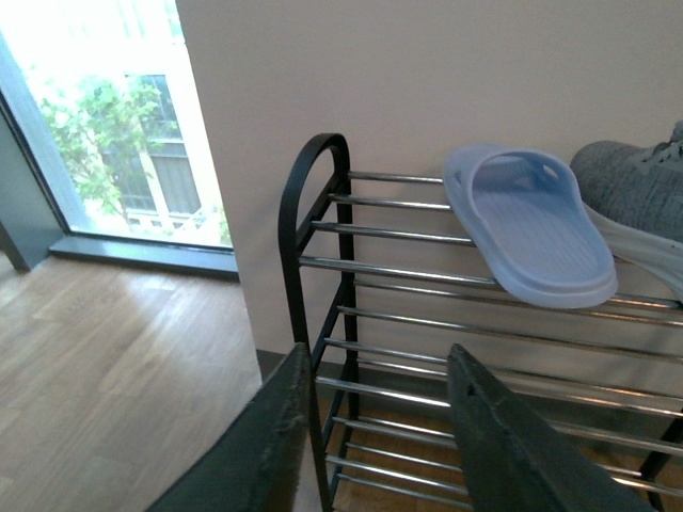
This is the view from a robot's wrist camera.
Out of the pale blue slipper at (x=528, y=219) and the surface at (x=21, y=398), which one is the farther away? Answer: The surface at (x=21, y=398).
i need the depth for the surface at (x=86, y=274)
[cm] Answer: 153 cm.
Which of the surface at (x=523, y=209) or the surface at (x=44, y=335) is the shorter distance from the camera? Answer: The surface at (x=523, y=209).
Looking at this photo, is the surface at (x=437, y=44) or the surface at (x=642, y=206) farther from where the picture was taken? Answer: The surface at (x=437, y=44).
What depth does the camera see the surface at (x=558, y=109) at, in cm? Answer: 44 cm.
